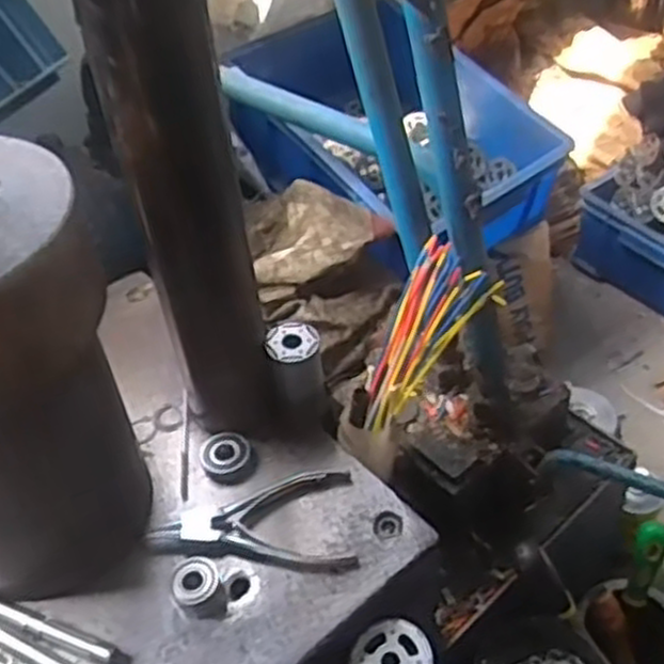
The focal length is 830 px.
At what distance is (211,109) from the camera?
1.502ft

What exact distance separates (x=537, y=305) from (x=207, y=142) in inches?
31.59

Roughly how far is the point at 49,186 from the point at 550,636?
23.24 inches

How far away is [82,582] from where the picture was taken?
54.1 cm

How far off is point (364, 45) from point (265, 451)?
295 mm

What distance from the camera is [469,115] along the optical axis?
1.168m

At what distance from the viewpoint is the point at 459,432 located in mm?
717

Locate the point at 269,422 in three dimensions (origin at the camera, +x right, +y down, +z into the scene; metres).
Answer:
(-0.045, 0.065, 0.615)

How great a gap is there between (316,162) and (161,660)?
66.5cm

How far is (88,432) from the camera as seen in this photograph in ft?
1.661

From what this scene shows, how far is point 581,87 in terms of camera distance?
146.6 cm

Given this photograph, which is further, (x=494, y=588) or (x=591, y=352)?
(x=591, y=352)

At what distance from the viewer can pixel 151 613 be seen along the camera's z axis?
535mm

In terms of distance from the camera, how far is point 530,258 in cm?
114.8

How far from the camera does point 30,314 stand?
393 mm

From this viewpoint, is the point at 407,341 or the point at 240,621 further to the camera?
the point at 407,341

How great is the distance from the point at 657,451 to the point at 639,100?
1.685 ft

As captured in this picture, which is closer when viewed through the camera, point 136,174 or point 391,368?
point 136,174

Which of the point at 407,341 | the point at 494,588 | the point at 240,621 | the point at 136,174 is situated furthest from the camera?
the point at 494,588

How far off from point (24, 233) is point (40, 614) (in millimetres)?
253

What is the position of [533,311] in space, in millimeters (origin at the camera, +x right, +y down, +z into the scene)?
(288, -30, 1170)

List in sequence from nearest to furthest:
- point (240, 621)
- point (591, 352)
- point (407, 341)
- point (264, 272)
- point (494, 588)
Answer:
point (240, 621) < point (407, 341) < point (494, 588) < point (264, 272) < point (591, 352)

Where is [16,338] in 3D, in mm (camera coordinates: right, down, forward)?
(-143, 3, 391)
